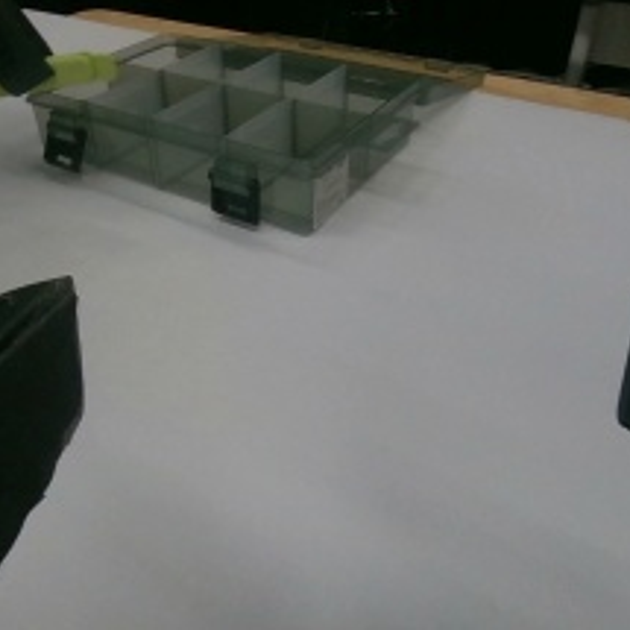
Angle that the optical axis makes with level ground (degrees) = 41
